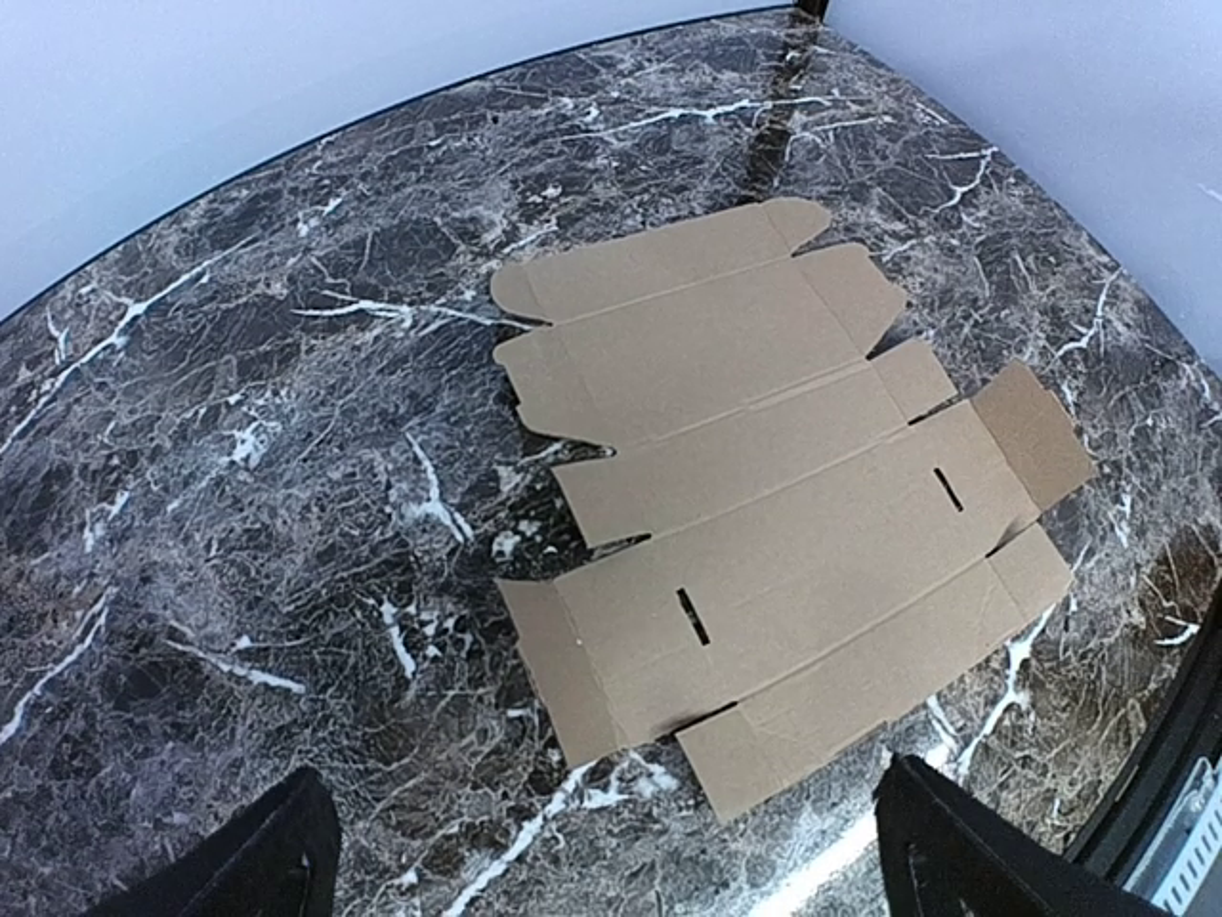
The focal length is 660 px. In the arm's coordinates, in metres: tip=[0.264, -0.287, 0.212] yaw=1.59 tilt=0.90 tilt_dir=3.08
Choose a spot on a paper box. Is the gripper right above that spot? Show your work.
Paper box: at (846, 549)
Spot straight below the gripper: (568, 788)
Gap right in the picture ≈ 0.146 m
Gap up in the picture ≈ 0.114 m
Picture right, in the arm's axes = (cos(yaw), sin(yaw)) = (cos(1.59), sin(1.59)) = (-0.019, 1.000)
Picture up, in the arm's axes = (-sin(yaw), cos(yaw)) = (-1.000, -0.019)
Move = gap right * picture right + gap up * picture up = 0.146 * (-0.019, 1.000) + 0.114 * (-1.000, -0.019) = (-0.117, 0.144) m
Goal = tip + move = (0.264, -0.287) + (-0.117, 0.144) = (0.147, -0.143) m
Length of the move = sqrt((-0.117)^2 + 0.144^2) = 0.186 m
Lined up (within 0.02 m)? 0.186 >= 0.02, so no
